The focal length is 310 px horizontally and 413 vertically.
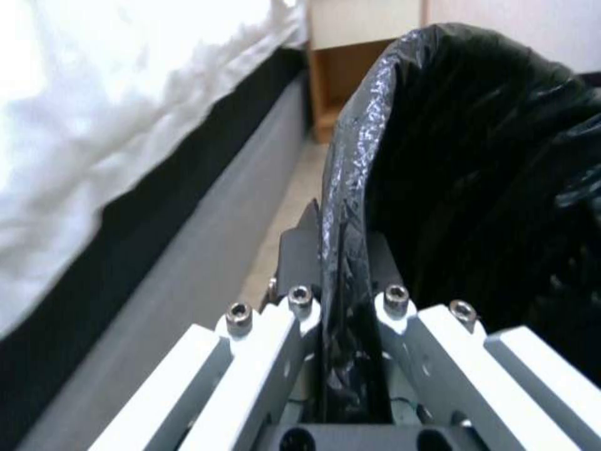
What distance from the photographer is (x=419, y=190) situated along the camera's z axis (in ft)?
0.573

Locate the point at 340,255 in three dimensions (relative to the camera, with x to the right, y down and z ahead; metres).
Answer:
(0.013, 0.007, 0.094)

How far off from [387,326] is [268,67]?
93.0 centimetres

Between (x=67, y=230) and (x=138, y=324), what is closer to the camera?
(x=67, y=230)

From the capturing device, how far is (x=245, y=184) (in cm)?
70.0

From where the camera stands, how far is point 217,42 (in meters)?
0.540

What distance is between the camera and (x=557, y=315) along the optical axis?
186 millimetres

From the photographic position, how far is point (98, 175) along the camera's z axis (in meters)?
0.338

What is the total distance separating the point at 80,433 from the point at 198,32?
0.437 metres

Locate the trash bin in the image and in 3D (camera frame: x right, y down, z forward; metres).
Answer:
[476, 156], at (0.103, -0.029, 0.175)

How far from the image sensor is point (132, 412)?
0.208 feet

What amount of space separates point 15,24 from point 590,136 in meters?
0.416

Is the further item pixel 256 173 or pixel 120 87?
pixel 256 173

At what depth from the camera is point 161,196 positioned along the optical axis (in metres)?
0.476

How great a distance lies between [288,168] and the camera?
3.309ft

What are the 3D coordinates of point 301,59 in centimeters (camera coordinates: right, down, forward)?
(0.9, -50.4, 124.1)

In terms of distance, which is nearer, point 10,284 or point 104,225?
point 10,284

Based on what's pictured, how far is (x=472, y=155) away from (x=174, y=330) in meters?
0.445
